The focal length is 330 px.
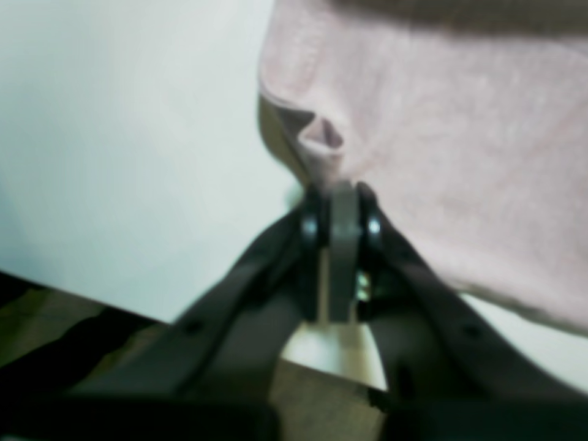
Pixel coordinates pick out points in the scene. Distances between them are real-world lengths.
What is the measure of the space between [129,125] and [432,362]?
12.1cm

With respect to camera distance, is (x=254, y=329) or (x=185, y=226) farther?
(x=185, y=226)

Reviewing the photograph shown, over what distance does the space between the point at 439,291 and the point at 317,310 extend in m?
0.045

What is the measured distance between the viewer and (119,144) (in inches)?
4.93

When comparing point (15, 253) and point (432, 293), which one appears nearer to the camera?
point (432, 293)

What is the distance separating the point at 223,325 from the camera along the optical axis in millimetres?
64

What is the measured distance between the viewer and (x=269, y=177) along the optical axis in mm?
118

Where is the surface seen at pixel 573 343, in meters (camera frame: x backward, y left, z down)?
(-0.114, -0.107, 0.047)

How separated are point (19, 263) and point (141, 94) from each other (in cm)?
8.2

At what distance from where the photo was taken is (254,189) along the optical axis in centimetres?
11.9

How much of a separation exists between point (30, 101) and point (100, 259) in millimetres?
61

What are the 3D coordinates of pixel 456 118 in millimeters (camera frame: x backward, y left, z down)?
(-122, -63, -39)

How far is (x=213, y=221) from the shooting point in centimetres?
12.3

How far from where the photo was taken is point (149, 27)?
117 millimetres

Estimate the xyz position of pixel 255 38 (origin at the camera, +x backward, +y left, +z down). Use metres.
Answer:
(-0.113, 0.013, -0.060)

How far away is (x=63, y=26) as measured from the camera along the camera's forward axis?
0.402 ft

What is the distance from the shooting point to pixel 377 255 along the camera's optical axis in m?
0.088

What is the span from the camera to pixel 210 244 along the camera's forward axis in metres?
0.125

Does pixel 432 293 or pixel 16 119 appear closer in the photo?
pixel 432 293

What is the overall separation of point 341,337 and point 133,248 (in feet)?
0.274

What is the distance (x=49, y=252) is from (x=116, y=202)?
0.114 ft
